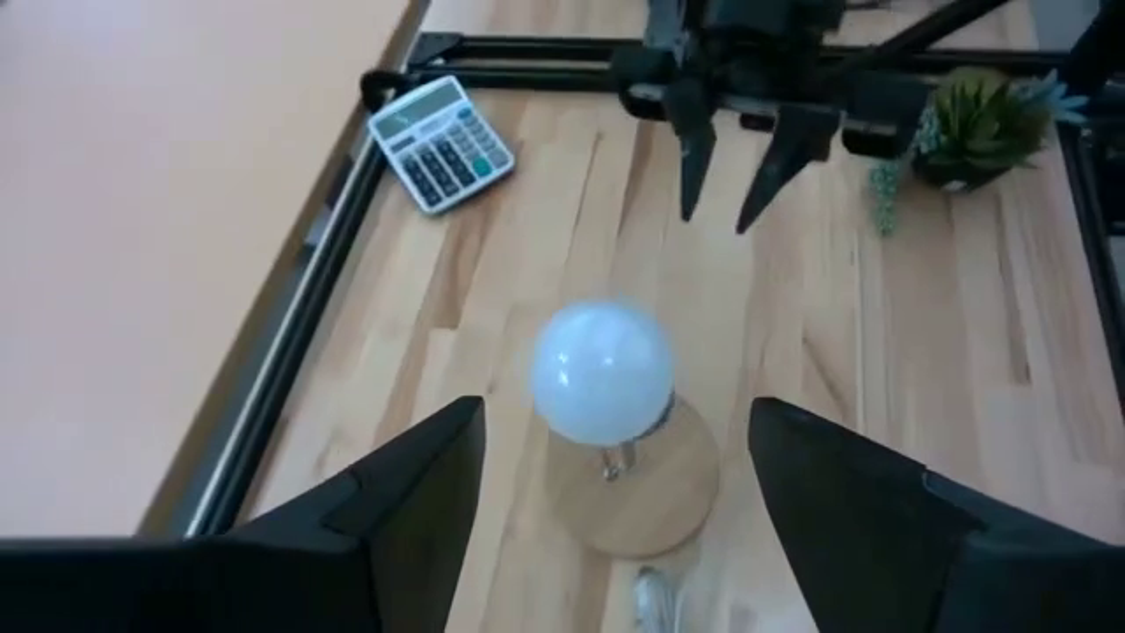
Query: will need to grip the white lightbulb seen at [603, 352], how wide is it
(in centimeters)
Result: 5.6
